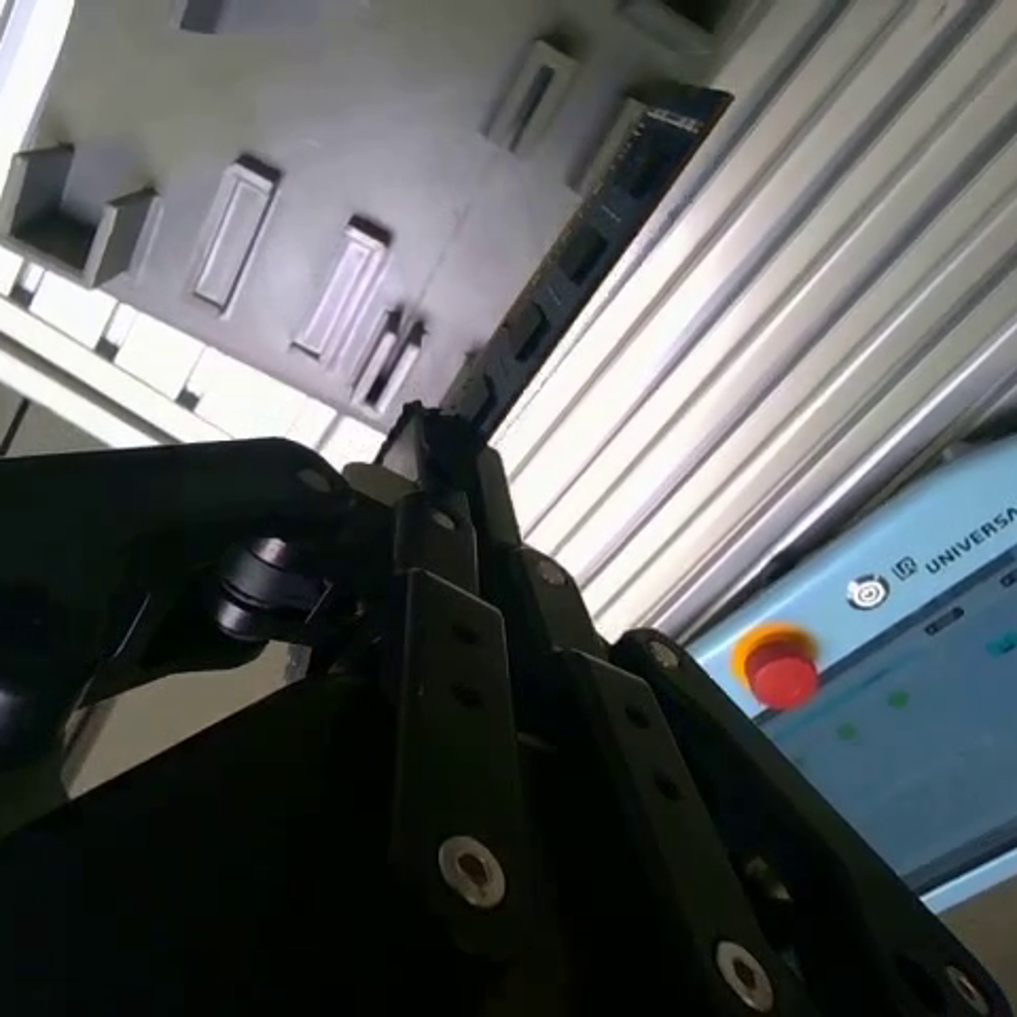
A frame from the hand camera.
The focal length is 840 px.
[INFO] grip width for the red button at (782, 672): 1.1 inches
